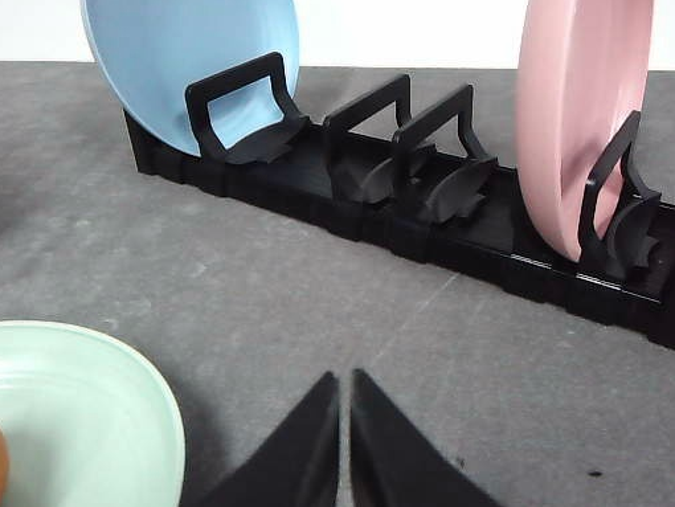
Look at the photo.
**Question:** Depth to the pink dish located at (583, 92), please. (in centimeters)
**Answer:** 35.9 cm

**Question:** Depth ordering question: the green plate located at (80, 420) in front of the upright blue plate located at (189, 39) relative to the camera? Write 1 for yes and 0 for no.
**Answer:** 1

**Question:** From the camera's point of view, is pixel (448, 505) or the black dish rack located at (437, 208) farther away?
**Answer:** the black dish rack located at (437, 208)

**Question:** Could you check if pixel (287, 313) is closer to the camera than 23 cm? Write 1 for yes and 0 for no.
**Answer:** 0

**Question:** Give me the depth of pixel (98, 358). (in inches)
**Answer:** 10.9 in

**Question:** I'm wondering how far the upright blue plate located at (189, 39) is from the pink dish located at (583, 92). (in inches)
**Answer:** 11.5 in

